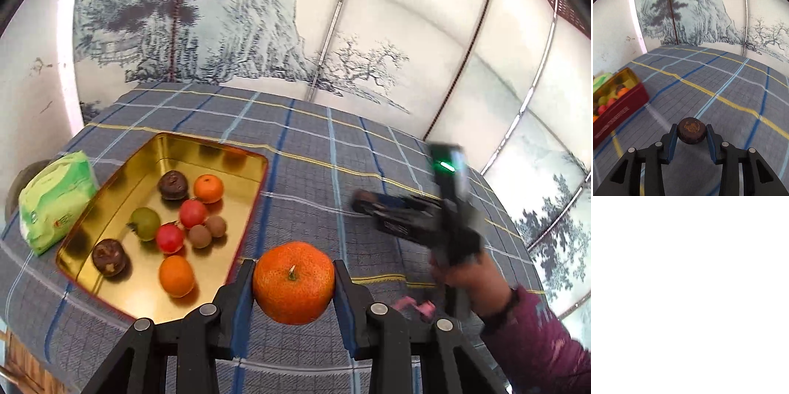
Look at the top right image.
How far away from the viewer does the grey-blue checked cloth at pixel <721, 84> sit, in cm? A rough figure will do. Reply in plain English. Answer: Roughly 21 cm from the viewpoint.
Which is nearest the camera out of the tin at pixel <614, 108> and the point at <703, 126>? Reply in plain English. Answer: Pretty sure it's the point at <703, 126>.
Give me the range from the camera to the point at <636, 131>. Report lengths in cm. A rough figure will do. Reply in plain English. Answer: 14 cm or so.
